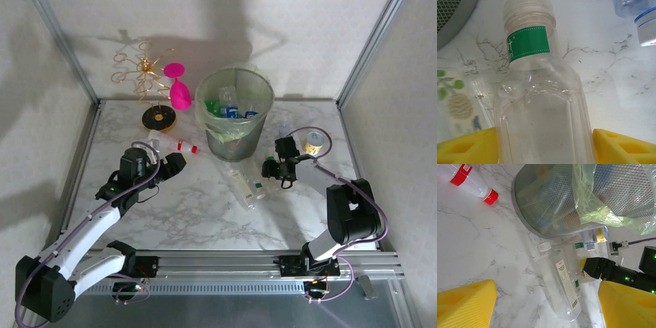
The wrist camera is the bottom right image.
Prompt: Tool tip moves 0.25m along its heading. Still short of the long bottle at (562,287) afterwards?
a. No b. Yes
Response: a

Prompt: Compute the depth of the white label at (566,278) in camera coordinates.
a. 0.645m b. 0.334m c. 1.246m d. 0.173m
Response: b

Prompt: Is the white label at (566,278) sitting left or right of the fingertips?
a. right b. left
Response: a

Prompt: How big a vertical shift, in the gripper's own frame, aims the gripper at the long bottle at (562,287)?
a. 0.173m down b. 0.173m up
Response: a

